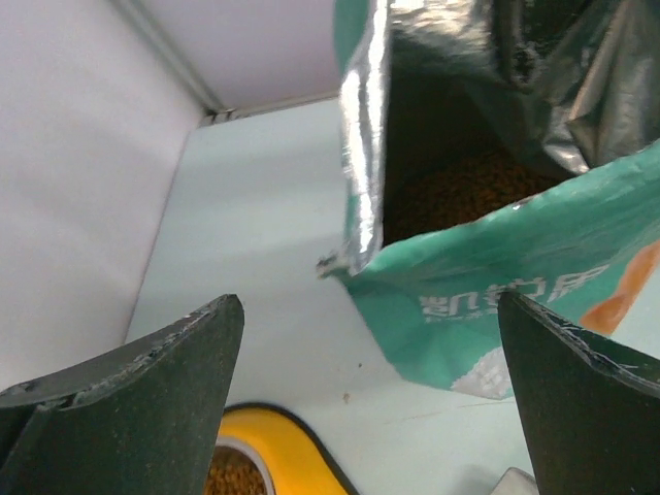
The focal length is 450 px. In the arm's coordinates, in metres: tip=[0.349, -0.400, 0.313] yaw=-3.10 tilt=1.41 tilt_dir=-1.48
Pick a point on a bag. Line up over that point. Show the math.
Bag: at (536, 222)
Spot straight below the gripper: (479, 429)
Offset right in the picture ≈ 0.055 m
Offset up in the picture ≈ 0.007 m
Picture right, in the arm's axes = (cos(yaw), sin(yaw)) = (cos(-3.10), sin(-3.10)) = (-0.999, -0.042)
Picture up, in the arm's axes = (-sin(yaw), cos(yaw)) = (0.042, -0.999)
Move = offset right * picture right + offset up * picture up = 0.055 * (-0.999, -0.042) + 0.007 * (0.042, -0.999) = (-0.055, -0.009) m
Goal = tip + move = (0.349, -0.400) + (-0.055, -0.009) = (0.294, -0.409) m
Distance to move = sqrt((-0.055)^2 + (-0.009)^2) = 0.056 m
Lined up before the move (within 0.02 m)? 0.056 >= 0.02, so no
